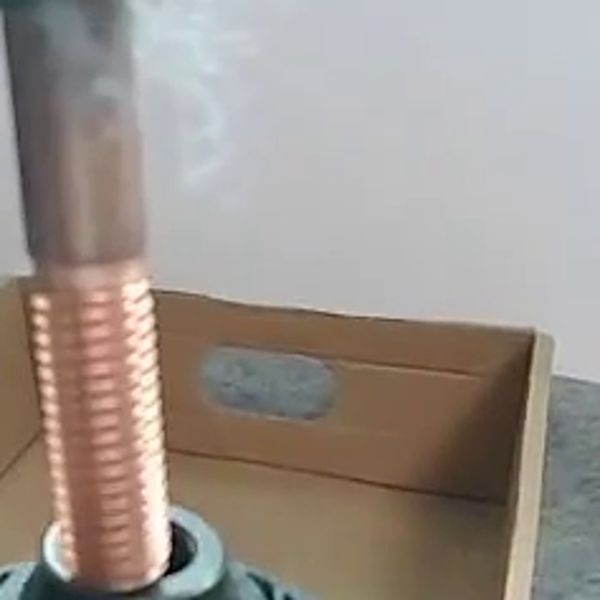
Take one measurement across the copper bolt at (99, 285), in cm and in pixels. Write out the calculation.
Actual size ≈ 1.0 cm
Edges: (32, 291), (148, 281)
Size in the image = √((148 - 32)² + (291 - 281)²) = 116 px
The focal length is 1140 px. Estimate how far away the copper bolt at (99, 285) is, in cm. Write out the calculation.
Depth = focal length · actual size / size in the image = 1140 · 1.0 / 116 = 9.8 cm
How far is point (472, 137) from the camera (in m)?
0.430
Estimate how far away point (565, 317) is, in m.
0.452
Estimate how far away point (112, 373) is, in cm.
10.2
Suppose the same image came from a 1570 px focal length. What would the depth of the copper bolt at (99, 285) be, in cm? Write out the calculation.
Depth = focal length · actual size / size in the image = 1570 · 1.0 / 116 = 13.5 cm
